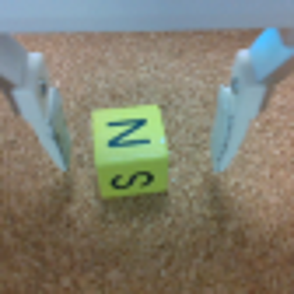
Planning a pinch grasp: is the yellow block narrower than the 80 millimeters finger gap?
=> Yes
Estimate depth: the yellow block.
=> 172 millimeters
